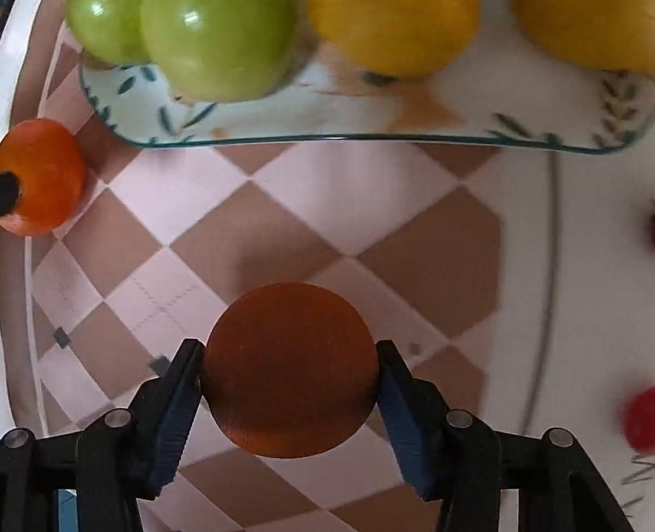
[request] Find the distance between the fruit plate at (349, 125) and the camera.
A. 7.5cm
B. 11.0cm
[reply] B. 11.0cm
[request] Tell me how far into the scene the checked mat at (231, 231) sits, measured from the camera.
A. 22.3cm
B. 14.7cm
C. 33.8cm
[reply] B. 14.7cm
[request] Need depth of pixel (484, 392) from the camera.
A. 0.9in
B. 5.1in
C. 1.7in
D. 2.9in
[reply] B. 5.1in
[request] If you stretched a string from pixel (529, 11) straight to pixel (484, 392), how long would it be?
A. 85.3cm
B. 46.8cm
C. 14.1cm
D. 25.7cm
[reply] C. 14.1cm
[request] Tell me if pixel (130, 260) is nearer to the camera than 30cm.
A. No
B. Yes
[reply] B. Yes
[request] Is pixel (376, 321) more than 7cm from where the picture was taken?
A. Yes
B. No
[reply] A. Yes
